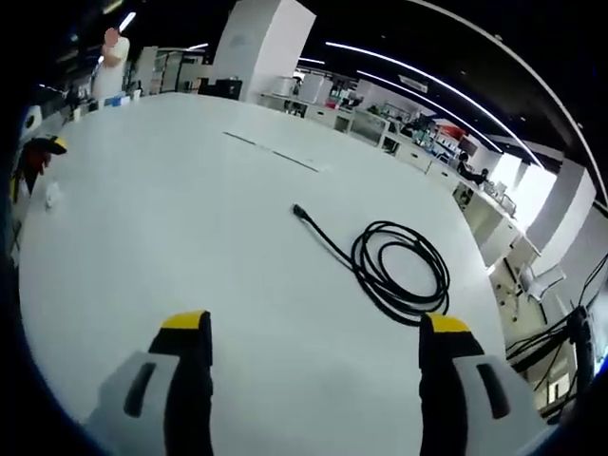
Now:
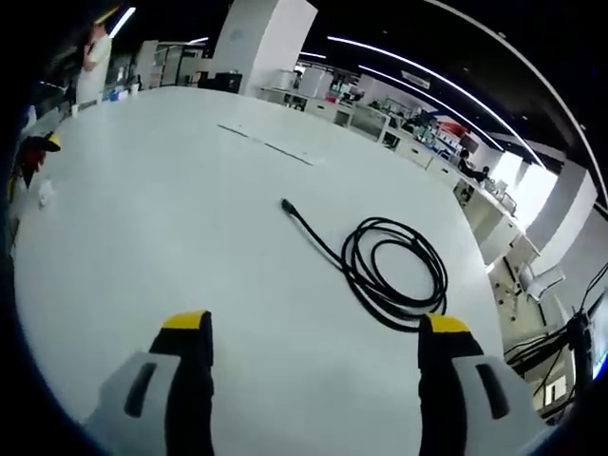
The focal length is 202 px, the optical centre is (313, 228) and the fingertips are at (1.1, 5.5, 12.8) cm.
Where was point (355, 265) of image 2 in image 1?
[364, 265]
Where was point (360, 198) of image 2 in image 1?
[365, 202]
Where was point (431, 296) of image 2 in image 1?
[435, 293]
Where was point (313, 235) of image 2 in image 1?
[325, 238]
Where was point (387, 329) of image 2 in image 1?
[394, 324]
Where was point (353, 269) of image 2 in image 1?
[363, 268]
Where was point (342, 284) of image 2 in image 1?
[353, 283]
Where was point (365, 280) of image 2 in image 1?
[374, 279]
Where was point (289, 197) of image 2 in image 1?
[300, 202]
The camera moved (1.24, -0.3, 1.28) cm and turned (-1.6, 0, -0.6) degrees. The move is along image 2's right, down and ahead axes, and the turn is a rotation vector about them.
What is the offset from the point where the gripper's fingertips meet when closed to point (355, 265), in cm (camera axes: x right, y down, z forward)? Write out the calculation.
Same point in image 1: (364, 265)
Lens distortion: small
Corrected for the turn = (364, 265) rotated by (1.6, 0, 0.6) degrees = (363, 260)
Shift in x = 363 - 355 = 8 px, too small to triangulate
Depth: about 20.9 cm
Right of the camera = (x - centre x) * depth / focal length = (355 - 313) * 20.9 / 202 = 4.3 cm
Down from the camera = (y - centre y) * depth / focal length = (265 - 228) * 20.9 / 202 = 3.8 cm
From the fingertips = (right, down, depth) - fingertips = (4.3, 3.8, 20.9) - (1.1, 5.5, 12.8) = (3.2, -1.7, 8.1) cm
Would closing now pinch that exact spot? no
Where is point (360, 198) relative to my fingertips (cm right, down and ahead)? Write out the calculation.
Same point in image 1: (365, 202)
Lens distortion: small
Corrected for the turn = (365, 202) rotated by (1.6, 0, 0.6) degrees = (366, 197)
Shift in x = 366 - 360 = 6 px, too small to triangulate
Depth: about 34.2 cm
Right of the camera: about 8.1 cm
Down from the camera: about -5.4 cm
From the fingertips = (right, down, depth) - fingertips = (8.1, -5.4, 34.2) - (1.1, 5.5, 12.8) = (7.0, -10.9, 21.4) cm
Would closing now pinch that exact spot? no
